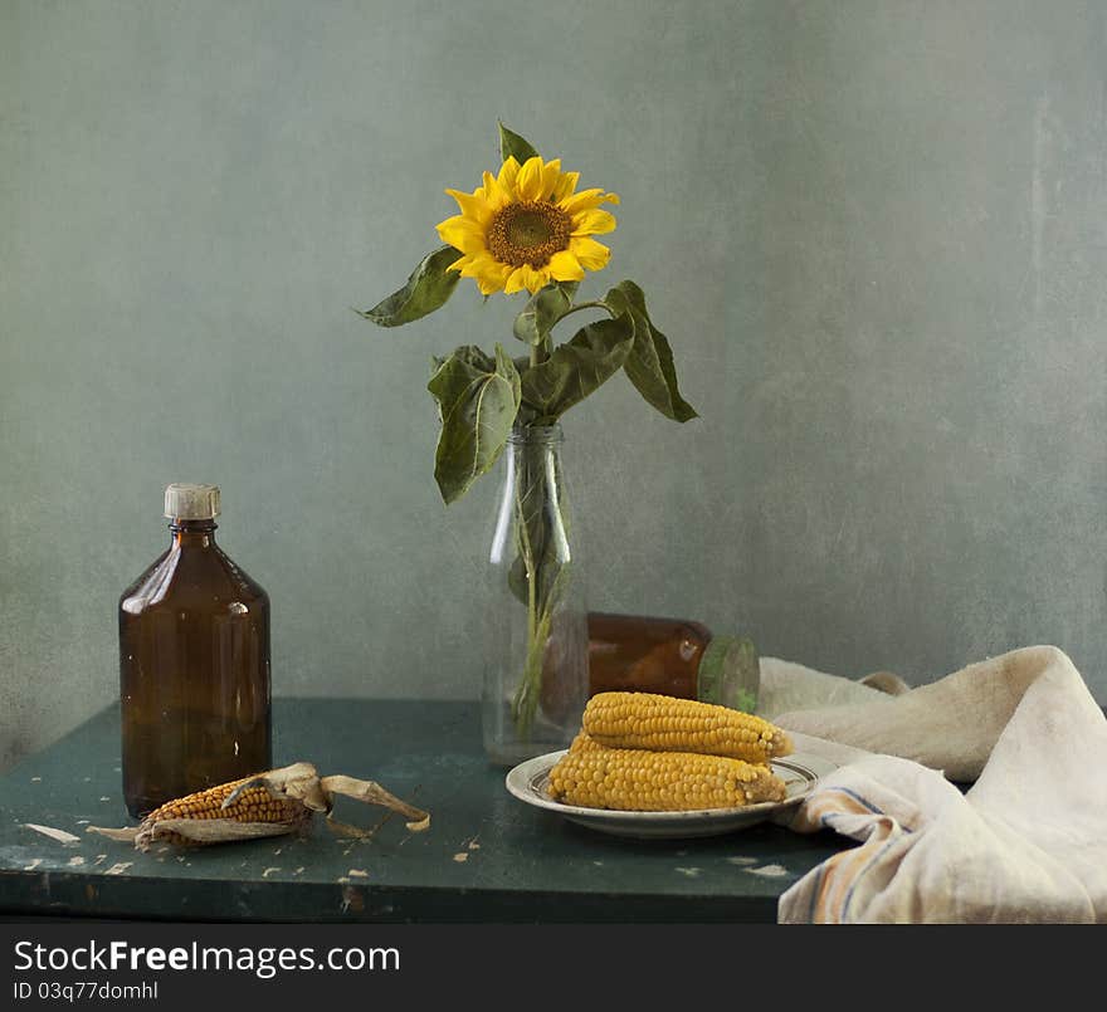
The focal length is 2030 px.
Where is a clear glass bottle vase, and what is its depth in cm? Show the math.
Location: (532, 606)
Edges: (530, 757), (537, 428)
Span in pixels = sqrt((537 - 530)**2 + (757 - 428)**2) = 329 px
Physical span ~ 25.3 cm
Distance from the camera = focal length * physical span / span in pixels = 2030 * 25.3 / 329 = 156.1 cm
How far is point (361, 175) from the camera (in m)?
1.939
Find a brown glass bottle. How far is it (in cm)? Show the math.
Location: (193, 664)
Edges: (185, 792), (200, 485)
Span in pixels = sqrt((200 - 185)**2 + (792 - 485)**2) = 307 px
Physical span ~ 21.7 cm
Distance from the camera = focal length * physical span / span in pixels = 2030 * 21.7 / 307 = 143.5 cm
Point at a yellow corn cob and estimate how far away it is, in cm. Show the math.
Location: (658, 780)
Edges: (550, 775), (784, 787)
Span in pixels = sqrt((784 - 550)**2 + (787 - 775)**2) = 234 px
Physical span ~ 15.9 cm
Distance from the camera = focal length * physical span / span in pixels = 2030 * 15.9 / 234 = 137.9 cm
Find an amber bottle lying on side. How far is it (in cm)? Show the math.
Location: (666, 660)
Edges: (547, 670), (759, 670)
Span in pixels = 759 - 547 = 212 px
Physical span ~ 17.3 cm
Distance from the camera = focal length * physical span / span in pixels = 2030 * 17.3 / 212 = 165.7 cm
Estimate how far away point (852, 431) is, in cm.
194.6
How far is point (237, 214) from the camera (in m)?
1.950
